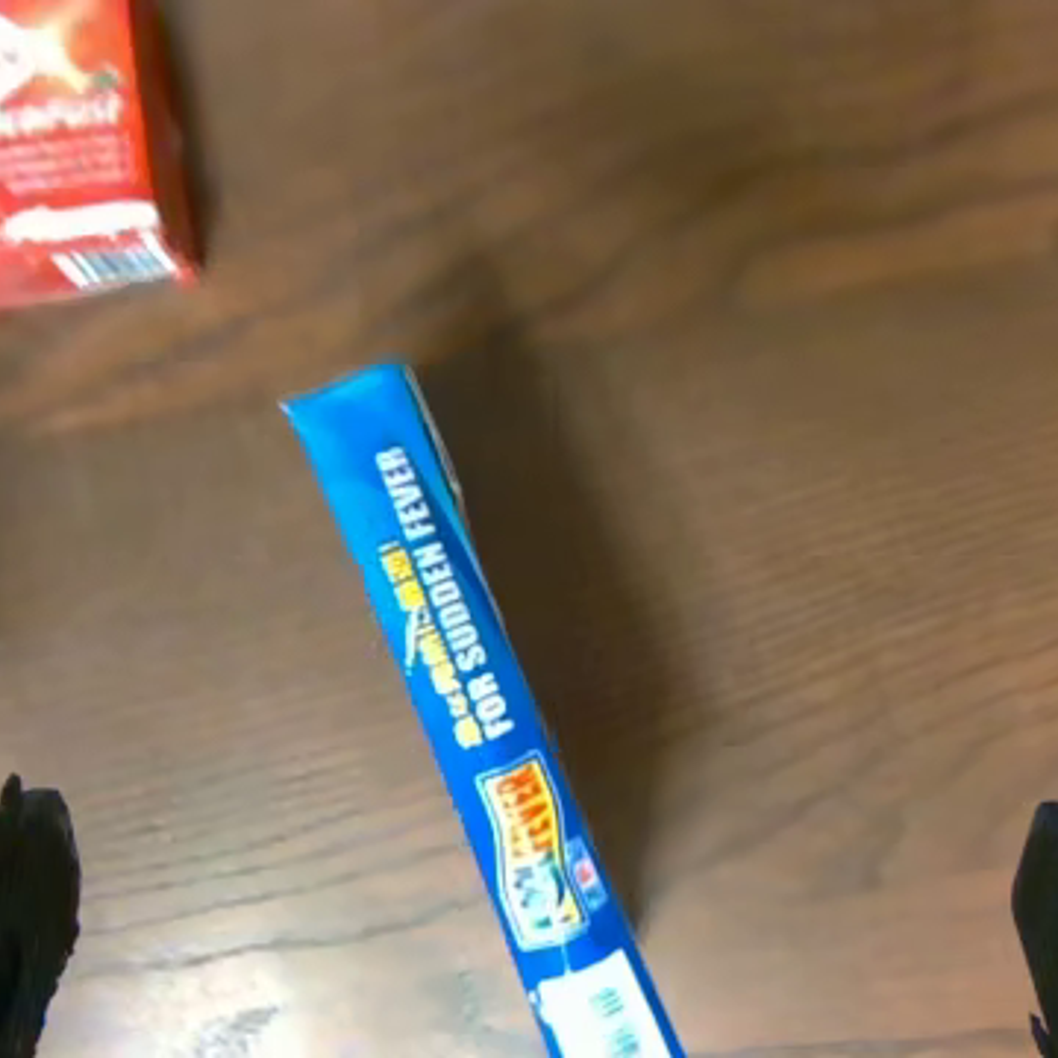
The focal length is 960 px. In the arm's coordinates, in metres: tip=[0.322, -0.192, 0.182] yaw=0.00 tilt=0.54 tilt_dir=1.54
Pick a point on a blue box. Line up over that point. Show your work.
Blue box: at (468, 706)
Where the gripper would land: (536, 758)
Error right in the image ≈ -0.013 m
Error up in the image ≈ 0.010 m
Image right, in the arm's axes = (cos(yaw), sin(yaw)) = (cos(0.00), sin(0.00)) = (1.000, 0.000)
Image up, in the arm's axes = (-sin(yaw), cos(yaw)) = (0.000, 1.000)
Move = error right × image right + error up × image up = -0.013 × (1.000, 0.000) + 0.010 × (0.000, 1.000) = (-0.013, 0.010) m
New position = tip + move = (0.322, -0.192) + (-0.013, 0.010) = (0.309, -0.182) m
Length of the move = √((-0.013)² + 0.010²) = 0.016 m
Lined up before the move (within 0.02 m)? 0.016 < 0.02, so yes
